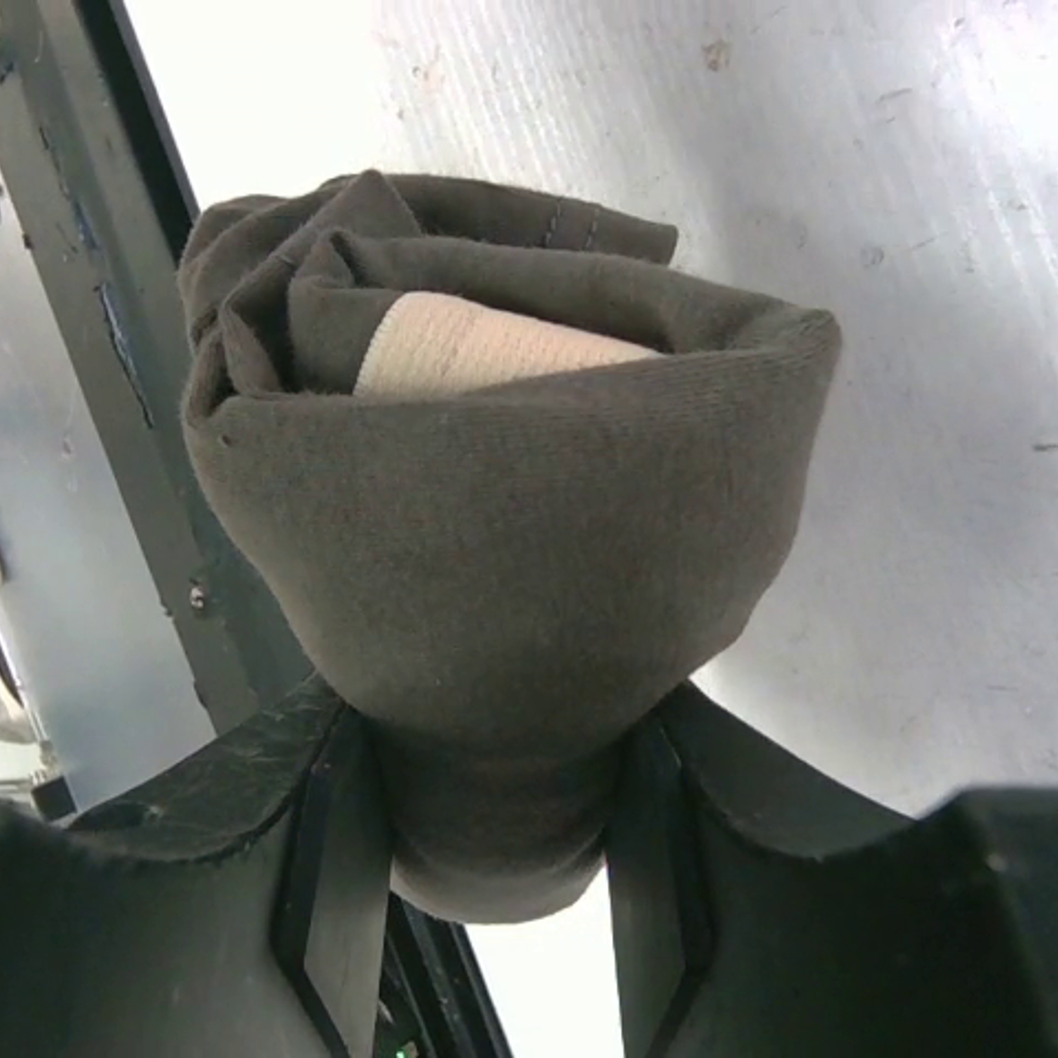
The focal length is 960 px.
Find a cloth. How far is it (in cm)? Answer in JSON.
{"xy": [514, 538], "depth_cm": 8.3}
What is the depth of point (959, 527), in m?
0.149
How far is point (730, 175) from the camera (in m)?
0.161
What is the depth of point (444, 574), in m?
0.086
